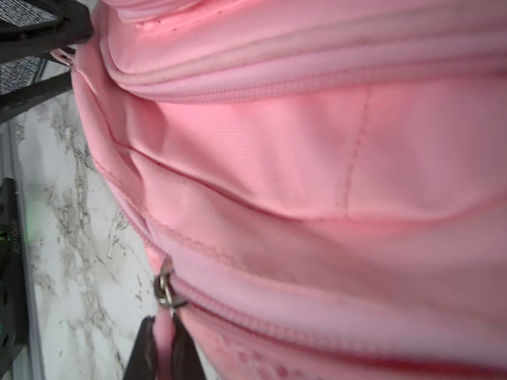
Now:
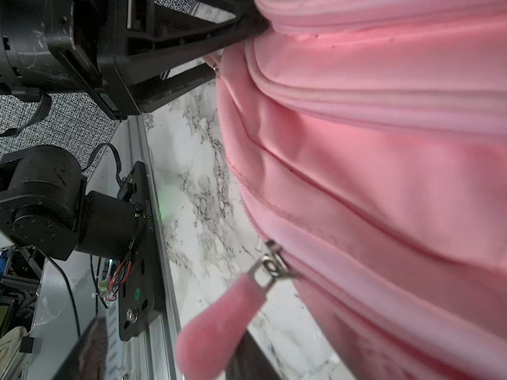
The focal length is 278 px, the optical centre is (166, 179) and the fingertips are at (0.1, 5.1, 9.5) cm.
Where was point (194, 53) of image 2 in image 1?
[9, 50]
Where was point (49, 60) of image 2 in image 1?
out of view
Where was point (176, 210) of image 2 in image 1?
[42, 227]
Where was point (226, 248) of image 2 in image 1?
[84, 260]
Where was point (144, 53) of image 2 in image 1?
out of view
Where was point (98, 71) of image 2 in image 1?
out of view
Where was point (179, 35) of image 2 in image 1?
out of view
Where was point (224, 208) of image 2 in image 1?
[83, 219]
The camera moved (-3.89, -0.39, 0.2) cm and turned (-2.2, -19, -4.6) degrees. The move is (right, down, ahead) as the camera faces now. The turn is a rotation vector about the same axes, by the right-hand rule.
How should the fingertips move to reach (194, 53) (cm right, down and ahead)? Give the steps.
In image 1: (9, 50)
Lens distortion: small
Without the rotation = (9, 50) rotated by (2.2, 19, 4.6) degrees = (123, 44)
Shift in x = 123 - 194 = -71 px
Pixels from centre = 123 - 166 = -43 px
Depth = (focal length × move right - pixels from centre × move ahead) / shift = (278 × (-3.89) - (-43) × 0.2) / (-71) = (-1081.42 - (-8.6)) / (-71) = -1072.82 / (-71) = 15.1 cm
Right of the camera ≈ 1.6 cm
Down from the camera ≈ -6.4 cm
Offset = (right, down, depth) - fingertips = (1.6, -6.4, 15.1) - (0.1, 5.1, 9.5) = (1.5, -11.5, 5.6) cm
Between the fingers? no
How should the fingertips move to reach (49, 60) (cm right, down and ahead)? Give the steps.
In image 1: out of view, so can't triangulate
Estimated depth ≈ 14.6 cm
Right of the camera ≈ -6.1 cm
Down from the camera ≈ -5.8 cm
Offset = (right, down, depth) - fingertips = (-6.1, -5.8, 14.6) - (0.1, 5.1, 9.5) = (-6.2, -10.9, 5.1) cm
Between the fingers? no
